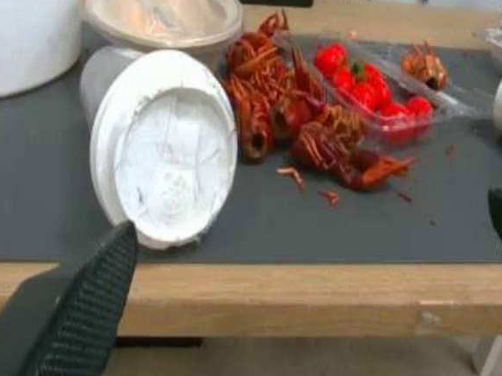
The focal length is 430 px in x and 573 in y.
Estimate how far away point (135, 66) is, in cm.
26.7
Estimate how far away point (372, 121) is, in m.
0.375
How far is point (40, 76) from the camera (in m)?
0.432
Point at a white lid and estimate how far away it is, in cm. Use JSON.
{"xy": [163, 144], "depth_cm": 27.1}
